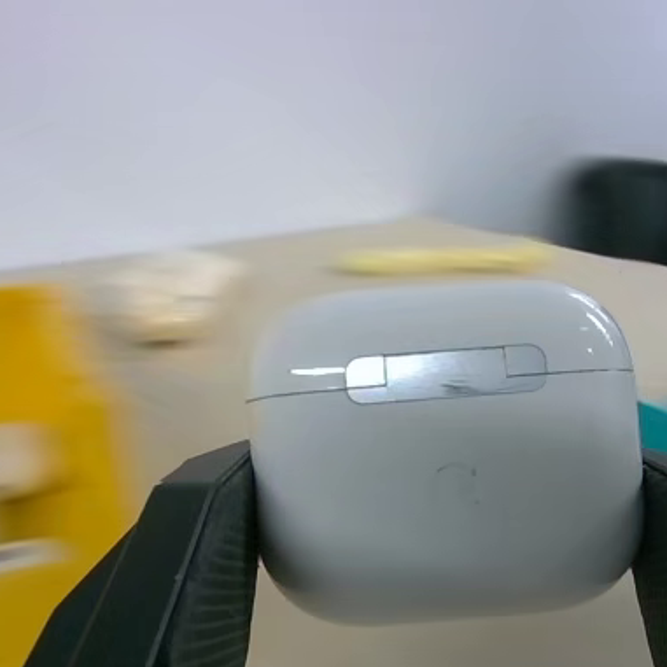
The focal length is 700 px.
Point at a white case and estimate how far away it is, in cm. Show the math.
Location: (445, 429)
Edges: (255, 465), (637, 437)
Span in the image = √((637 − 255)² + (465 − 437)²) = 383 px
Real span ≈ 5.0 cm
Depth = focal length × real span ÷ span in the image = 700 × 5.0 ÷ 383 = 9.1 cm
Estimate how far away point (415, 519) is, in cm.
8.9
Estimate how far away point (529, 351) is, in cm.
8.8
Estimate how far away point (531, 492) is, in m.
0.088
